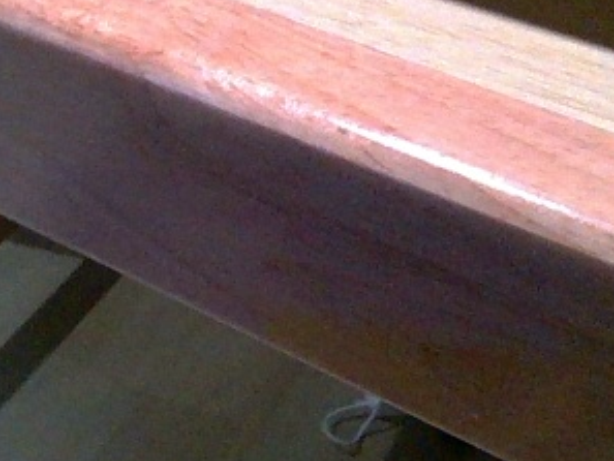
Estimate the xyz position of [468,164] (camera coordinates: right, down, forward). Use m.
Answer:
(0.018, -0.007, 0.097)

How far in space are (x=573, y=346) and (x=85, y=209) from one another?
0.244 ft

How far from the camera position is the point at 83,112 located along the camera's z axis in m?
0.115

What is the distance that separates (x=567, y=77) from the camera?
0.111m

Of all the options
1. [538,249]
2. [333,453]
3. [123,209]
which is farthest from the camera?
[333,453]

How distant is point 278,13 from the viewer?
11.3 cm

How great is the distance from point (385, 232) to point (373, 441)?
768 millimetres

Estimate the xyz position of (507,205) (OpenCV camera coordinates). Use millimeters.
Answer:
(22, -3, 95)

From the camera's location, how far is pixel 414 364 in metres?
0.117

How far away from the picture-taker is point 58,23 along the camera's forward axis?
10.8 centimetres

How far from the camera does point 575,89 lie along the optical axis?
4.30 inches

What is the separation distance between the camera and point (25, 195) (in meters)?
0.134

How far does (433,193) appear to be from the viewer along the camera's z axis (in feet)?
0.319

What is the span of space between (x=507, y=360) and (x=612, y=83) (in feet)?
0.126

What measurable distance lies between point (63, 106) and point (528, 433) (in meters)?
0.079

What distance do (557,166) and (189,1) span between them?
52 millimetres

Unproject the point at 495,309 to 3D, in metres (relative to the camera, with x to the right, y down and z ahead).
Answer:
(0.023, 0.010, 0.104)

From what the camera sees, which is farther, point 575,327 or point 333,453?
point 333,453

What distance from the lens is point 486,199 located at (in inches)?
3.76

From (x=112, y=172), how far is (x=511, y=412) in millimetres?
66

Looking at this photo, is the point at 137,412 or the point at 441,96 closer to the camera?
the point at 441,96

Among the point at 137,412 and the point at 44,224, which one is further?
the point at 137,412

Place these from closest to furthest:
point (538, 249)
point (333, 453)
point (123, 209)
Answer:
point (538, 249)
point (123, 209)
point (333, 453)
